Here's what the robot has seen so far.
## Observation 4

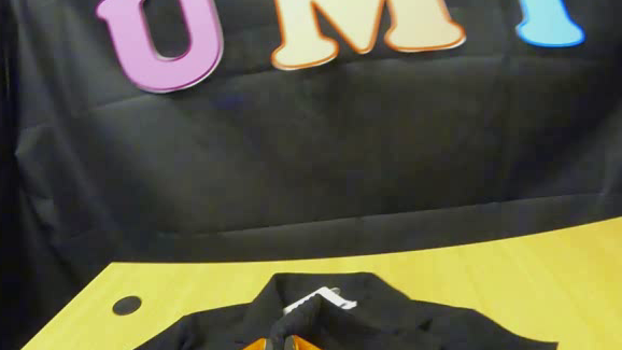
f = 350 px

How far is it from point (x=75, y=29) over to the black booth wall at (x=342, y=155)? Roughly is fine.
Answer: Approximately 690 millimeters
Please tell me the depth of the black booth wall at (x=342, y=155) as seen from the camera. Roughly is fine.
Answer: Approximately 685 millimeters
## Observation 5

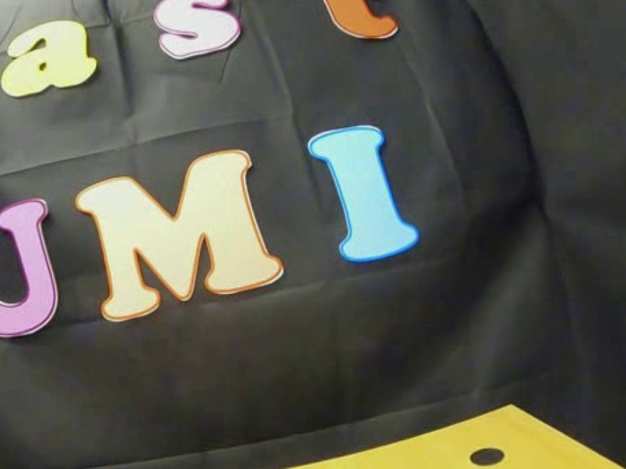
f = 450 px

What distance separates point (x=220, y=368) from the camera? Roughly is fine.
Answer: Approximately 818 millimeters
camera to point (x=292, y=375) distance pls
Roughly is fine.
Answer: Approximately 841 millimeters
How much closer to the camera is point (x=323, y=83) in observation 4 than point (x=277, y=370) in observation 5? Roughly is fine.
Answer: 193 millimeters
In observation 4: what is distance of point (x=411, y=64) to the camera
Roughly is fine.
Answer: Approximately 618 millimeters
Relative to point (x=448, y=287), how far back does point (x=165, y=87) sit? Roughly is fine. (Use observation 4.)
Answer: Approximately 239 millimeters
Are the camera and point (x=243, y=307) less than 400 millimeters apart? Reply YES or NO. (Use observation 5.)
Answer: NO
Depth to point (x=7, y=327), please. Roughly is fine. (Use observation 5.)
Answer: Approximately 743 millimeters
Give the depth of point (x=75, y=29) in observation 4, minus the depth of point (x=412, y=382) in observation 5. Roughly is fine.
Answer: -266 millimeters
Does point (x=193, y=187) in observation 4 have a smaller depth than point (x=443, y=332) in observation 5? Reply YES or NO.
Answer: YES
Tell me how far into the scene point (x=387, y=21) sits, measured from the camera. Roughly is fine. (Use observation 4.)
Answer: Approximately 597 millimeters
